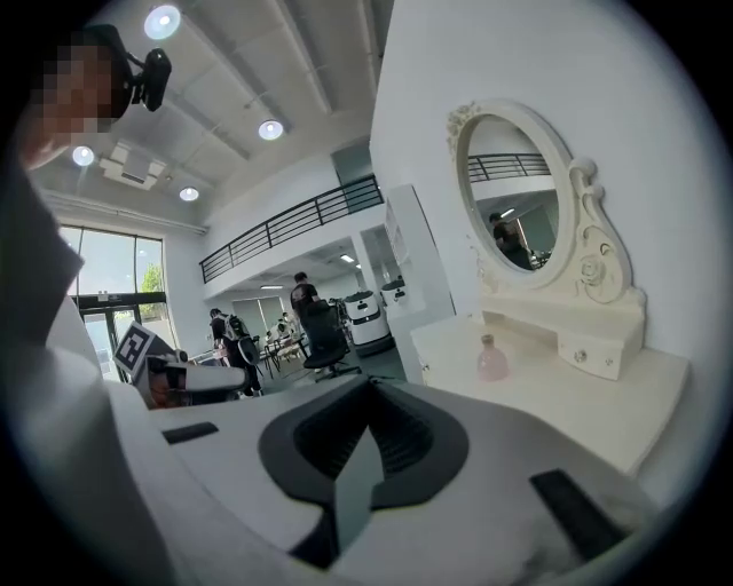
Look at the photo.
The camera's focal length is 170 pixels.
> The bottle at x=493, y=358 is how far from the point at x=464, y=207? Use m. Leave out the unit.
0.67
> What is the depth value of the bottle at x=493, y=358? Use m. Leave out the unit.
0.34
> In this photo, does the point at x=464, y=207 lie less than 0.4 m from the point the shot was taken from?
No.
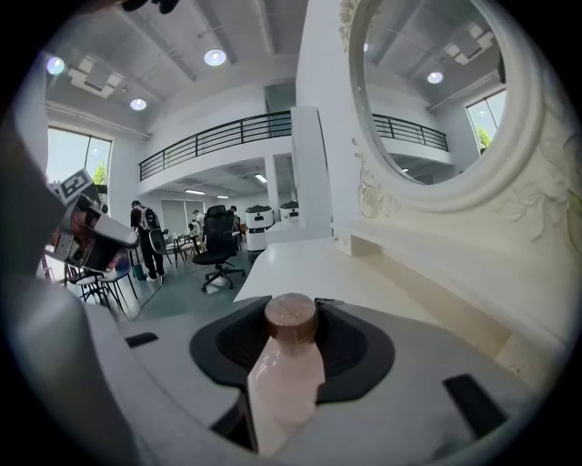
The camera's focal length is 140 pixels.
> The point at x=175, y=144 is how far from the point at x=216, y=123? Use m. Leave out the unit.
1.59
> What is the depth value of the point at x=216, y=123? Use m. Leave out the unit.
3.15
> In this photo, does the point at x=379, y=116 lie less than 0.1 m from the point the shot was taken from?
No.
